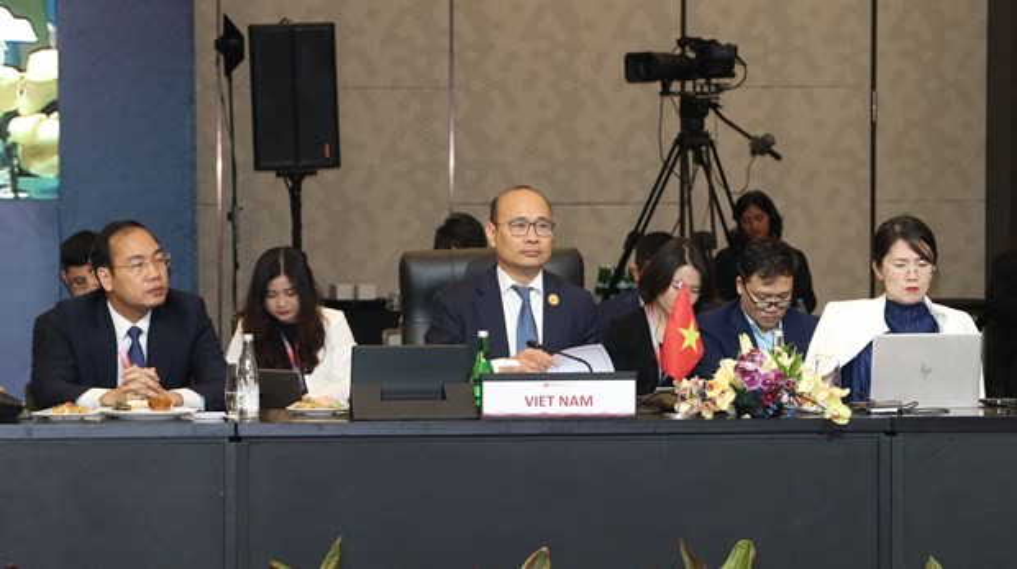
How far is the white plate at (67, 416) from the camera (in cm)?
587.0
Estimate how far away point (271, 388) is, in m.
6.71
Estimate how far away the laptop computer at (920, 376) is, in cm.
609.5
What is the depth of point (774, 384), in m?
5.79
